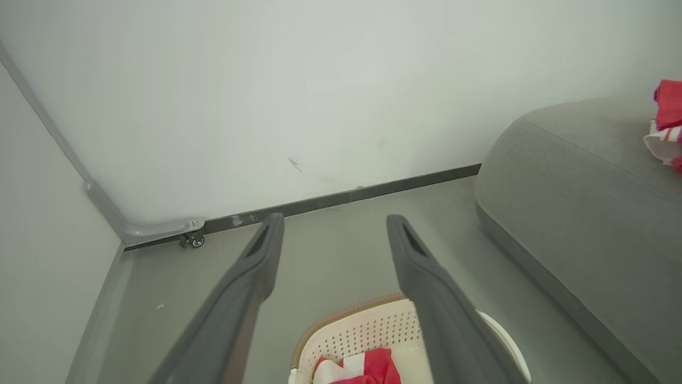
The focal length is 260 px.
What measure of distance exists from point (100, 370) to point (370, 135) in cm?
84.0

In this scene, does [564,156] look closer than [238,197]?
Yes

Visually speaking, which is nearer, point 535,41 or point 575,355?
point 575,355

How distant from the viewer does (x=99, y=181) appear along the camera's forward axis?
632mm

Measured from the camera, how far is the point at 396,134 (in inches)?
30.54

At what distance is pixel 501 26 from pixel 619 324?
71.2 cm

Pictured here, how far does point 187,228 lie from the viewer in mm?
727

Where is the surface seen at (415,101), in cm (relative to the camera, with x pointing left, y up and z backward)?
(-21.0, 28.8, -72.6)

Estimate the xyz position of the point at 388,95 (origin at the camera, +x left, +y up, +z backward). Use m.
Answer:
(-0.128, 0.293, -0.696)

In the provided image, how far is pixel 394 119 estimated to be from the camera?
0.743 metres

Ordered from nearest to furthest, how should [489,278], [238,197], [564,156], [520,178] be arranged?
[564,156] < [520,178] < [489,278] < [238,197]

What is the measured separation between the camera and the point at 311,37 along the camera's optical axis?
1.880 feet

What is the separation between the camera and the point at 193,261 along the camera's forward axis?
2.364 ft

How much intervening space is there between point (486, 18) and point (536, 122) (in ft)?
1.076

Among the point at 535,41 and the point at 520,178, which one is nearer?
the point at 520,178

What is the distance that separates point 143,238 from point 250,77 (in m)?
0.519

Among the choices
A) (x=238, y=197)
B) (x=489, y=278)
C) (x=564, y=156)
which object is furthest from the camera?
(x=238, y=197)

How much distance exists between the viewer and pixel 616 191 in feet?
1.253

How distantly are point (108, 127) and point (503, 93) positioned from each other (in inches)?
42.03

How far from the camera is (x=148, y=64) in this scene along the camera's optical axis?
20.75 inches

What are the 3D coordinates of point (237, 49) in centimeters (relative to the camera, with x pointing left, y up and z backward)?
(22.4, 33.4, -55.2)

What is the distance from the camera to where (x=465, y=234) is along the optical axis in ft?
2.457

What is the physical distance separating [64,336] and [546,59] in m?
1.342
